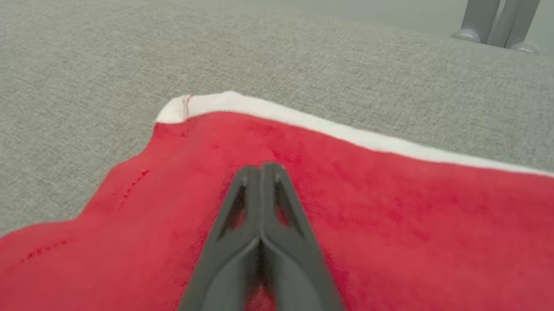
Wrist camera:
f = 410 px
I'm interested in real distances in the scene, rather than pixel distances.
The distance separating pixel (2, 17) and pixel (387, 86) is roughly 12.4 in.
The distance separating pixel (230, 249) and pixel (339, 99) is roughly 5.8 in.
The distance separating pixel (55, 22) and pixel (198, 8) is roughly 4.4 in.
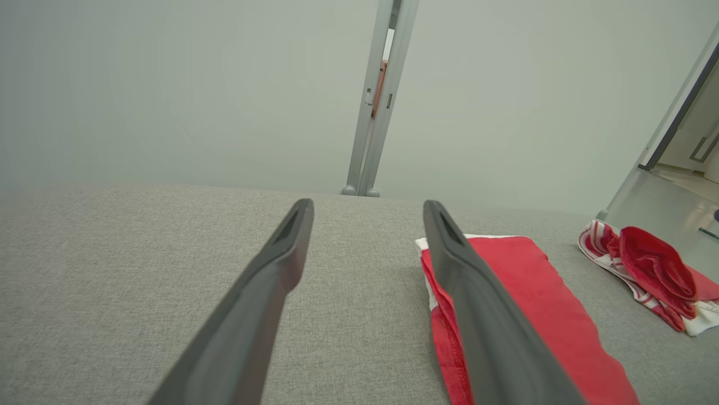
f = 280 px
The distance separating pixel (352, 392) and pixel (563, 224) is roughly 20.5 in.
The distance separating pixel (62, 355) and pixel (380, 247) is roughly 11.1 in.
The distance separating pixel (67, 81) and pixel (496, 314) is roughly 32.9 in.
